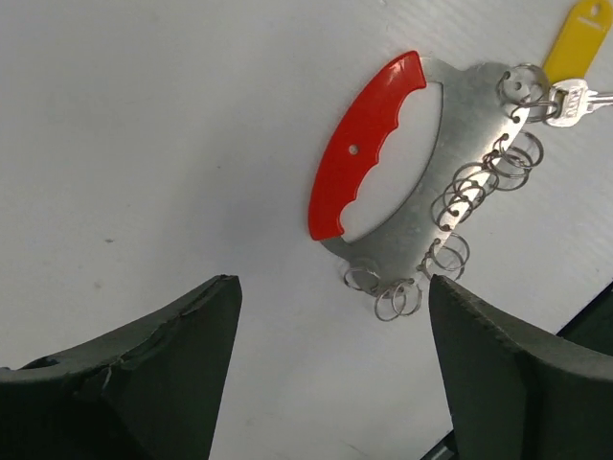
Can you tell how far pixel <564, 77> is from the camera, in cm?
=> Looks like 20.9cm.
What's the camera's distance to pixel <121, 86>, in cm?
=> It's about 24.4cm away.
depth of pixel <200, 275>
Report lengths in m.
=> Its depth is about 0.282m.
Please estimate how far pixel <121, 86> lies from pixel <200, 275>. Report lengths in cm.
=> 12.3cm
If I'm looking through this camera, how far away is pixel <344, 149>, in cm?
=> Estimated at 23.9cm.
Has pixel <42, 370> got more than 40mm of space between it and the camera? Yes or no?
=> Yes
